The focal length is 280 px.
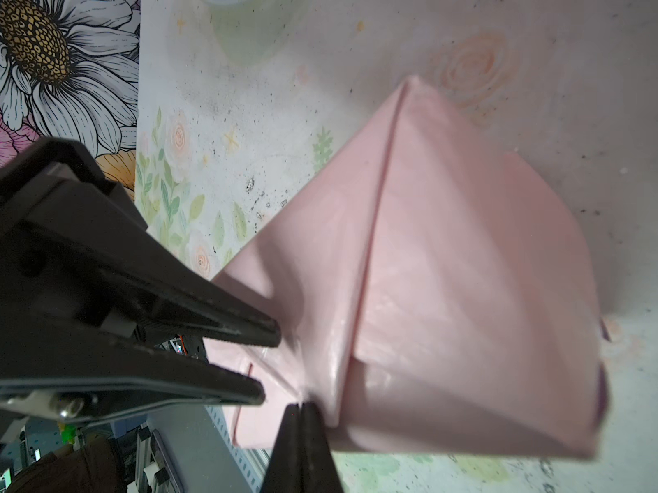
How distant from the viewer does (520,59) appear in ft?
0.528

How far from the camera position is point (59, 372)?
5.8 cm

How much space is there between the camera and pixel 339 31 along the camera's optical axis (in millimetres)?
223

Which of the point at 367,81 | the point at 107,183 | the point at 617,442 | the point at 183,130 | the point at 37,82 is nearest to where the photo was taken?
the point at 107,183

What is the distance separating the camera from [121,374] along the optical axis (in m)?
0.064

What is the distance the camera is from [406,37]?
0.194 metres

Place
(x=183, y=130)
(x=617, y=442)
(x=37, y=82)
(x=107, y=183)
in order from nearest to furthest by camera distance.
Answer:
1. (x=107, y=183)
2. (x=617, y=442)
3. (x=183, y=130)
4. (x=37, y=82)

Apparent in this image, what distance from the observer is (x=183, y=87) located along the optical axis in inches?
14.91

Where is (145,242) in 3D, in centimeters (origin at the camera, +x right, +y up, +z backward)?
(-5.8, 0.1, -8.2)

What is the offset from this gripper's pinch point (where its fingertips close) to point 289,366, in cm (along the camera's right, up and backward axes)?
(-0.3, 1.6, -0.2)

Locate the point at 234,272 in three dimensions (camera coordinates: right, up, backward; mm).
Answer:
(-39, -10, -108)

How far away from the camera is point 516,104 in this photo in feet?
0.536

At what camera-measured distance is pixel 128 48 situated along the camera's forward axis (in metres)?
0.490

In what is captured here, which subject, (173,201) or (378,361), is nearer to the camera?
(378,361)

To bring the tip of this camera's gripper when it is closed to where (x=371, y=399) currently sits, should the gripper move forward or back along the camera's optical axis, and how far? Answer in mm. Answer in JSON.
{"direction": "back", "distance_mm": 18}

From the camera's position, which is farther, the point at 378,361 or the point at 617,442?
the point at 617,442

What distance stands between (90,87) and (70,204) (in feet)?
1.940

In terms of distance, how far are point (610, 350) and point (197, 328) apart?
0.195m

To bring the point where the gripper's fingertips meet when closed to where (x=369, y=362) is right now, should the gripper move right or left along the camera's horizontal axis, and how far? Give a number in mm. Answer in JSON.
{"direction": "right", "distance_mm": 21}

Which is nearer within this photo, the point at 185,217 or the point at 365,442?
the point at 365,442

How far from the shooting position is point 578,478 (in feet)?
0.525

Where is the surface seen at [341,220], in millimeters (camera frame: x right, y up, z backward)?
(3, 6, -75)

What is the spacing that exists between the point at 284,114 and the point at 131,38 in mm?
455

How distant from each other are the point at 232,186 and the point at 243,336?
27.3 centimetres

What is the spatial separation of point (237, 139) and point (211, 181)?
0.075 metres

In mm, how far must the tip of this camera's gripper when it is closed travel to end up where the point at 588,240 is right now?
160

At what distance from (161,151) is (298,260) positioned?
0.473 m
